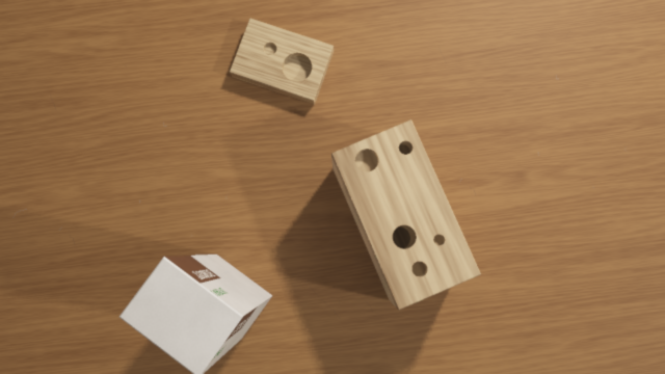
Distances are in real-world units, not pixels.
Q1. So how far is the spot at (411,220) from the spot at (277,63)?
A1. 173 mm

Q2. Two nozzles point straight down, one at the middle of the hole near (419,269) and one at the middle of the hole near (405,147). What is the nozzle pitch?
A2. 83 mm

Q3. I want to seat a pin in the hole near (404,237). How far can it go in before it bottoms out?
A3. 32 mm

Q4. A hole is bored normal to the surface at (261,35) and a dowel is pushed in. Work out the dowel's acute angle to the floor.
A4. 90 deg

